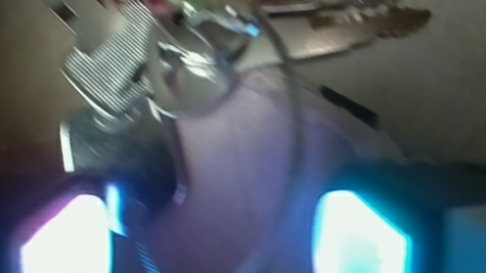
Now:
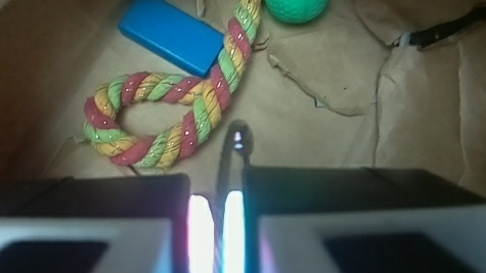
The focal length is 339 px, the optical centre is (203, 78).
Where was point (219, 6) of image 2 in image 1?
out of view
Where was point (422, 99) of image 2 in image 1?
out of view
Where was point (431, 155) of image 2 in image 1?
out of view
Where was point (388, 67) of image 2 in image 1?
out of view
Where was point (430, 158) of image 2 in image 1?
out of view
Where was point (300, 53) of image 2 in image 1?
out of view
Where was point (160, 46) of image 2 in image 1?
out of view
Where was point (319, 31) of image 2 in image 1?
out of view
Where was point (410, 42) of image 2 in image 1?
out of view
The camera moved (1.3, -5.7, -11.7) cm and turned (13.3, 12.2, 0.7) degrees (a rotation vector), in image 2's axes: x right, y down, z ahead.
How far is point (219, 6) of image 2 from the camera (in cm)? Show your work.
In image 1: out of view, so can't triangulate
Depth ≈ 22.3 cm
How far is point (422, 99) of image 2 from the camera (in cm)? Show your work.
In image 1: out of view, so can't triangulate
Depth ≈ 18.8 cm
